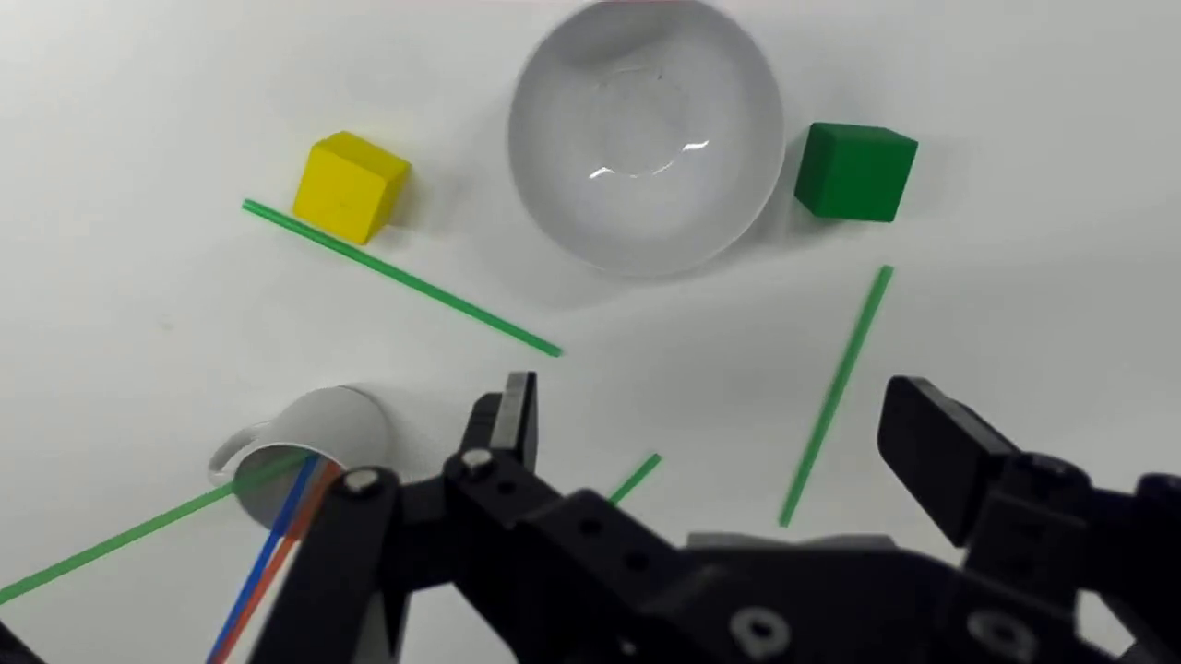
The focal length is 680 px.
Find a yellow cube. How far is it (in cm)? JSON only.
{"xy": [349, 190], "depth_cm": 40.8}
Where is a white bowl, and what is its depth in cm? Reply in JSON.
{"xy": [642, 137], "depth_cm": 42.5}
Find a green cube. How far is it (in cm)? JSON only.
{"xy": [855, 174], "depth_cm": 39.6}
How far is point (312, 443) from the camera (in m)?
0.441
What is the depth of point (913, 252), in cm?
47.0
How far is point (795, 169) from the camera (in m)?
0.445
